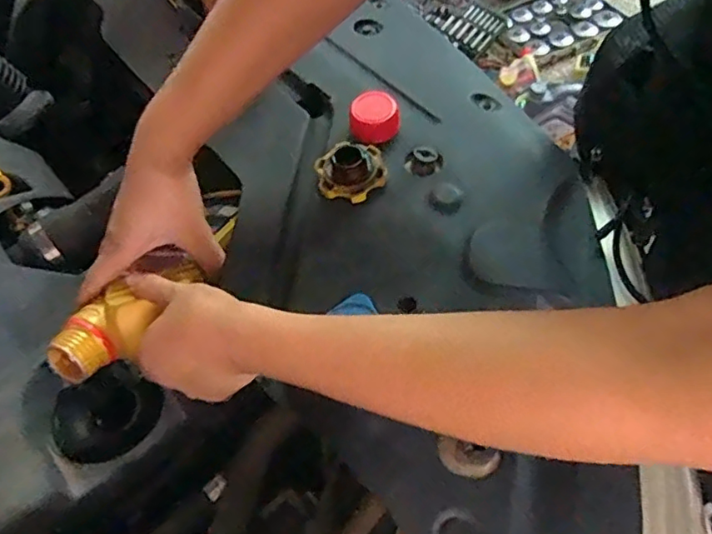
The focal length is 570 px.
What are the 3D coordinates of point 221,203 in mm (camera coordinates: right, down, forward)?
(-134, -63, 561)

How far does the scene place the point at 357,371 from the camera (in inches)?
12.41

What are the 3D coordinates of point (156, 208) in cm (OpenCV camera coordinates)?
(-15.3, -4.5, 43.6)

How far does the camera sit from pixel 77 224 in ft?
1.890

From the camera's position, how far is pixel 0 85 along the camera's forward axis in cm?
74.9

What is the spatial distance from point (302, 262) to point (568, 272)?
21.1 cm

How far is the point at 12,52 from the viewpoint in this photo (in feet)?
2.645

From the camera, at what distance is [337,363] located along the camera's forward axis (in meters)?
0.324

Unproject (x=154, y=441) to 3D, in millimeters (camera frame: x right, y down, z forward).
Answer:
(-171, 149, 484)

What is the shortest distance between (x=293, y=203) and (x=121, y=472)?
0.268m

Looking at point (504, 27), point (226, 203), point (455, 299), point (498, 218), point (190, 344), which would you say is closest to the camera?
point (190, 344)

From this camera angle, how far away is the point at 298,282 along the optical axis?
455 millimetres

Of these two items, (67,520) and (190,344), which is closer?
(190,344)

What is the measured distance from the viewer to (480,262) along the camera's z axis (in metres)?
0.450

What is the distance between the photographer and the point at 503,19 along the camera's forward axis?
6.752ft

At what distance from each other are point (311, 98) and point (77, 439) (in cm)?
38.8

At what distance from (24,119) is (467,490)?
694mm

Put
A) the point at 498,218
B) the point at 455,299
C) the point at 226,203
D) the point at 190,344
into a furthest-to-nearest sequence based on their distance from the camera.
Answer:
the point at 226,203 → the point at 498,218 → the point at 455,299 → the point at 190,344

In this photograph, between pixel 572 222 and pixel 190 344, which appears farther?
pixel 572 222

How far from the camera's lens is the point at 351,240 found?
474mm

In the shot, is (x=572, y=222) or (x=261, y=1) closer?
(x=261, y=1)

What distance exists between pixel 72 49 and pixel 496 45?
157.4 cm

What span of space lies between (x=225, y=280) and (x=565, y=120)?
132.8 centimetres
